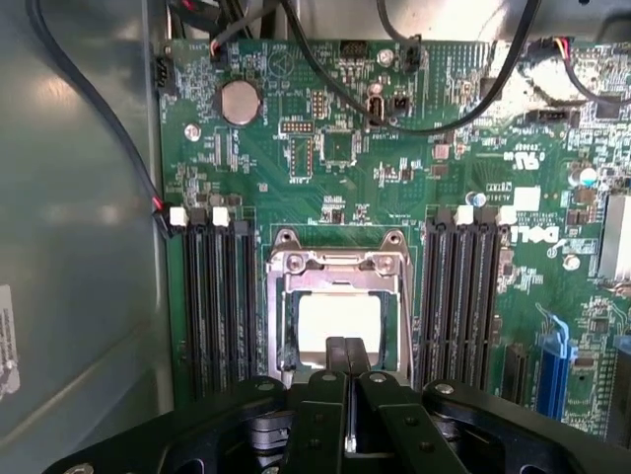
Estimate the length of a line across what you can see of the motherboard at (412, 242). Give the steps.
Physical span: about 22.6 cm
Edge pixels: (169, 242), (623, 242)
Apparent span = 623 - 169 = 454 px
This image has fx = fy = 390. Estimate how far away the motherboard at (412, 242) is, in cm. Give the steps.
Distance = focal length * physical span / apparent span = 390 * 22.6 / 454 = 19.4 cm
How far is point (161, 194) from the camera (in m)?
0.199
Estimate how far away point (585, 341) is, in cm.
20.8
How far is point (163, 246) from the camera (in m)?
0.200
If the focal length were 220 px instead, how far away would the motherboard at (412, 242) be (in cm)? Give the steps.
Distance = focal length * physical span / apparent span = 220 * 22.6 / 454 = 11.0 cm
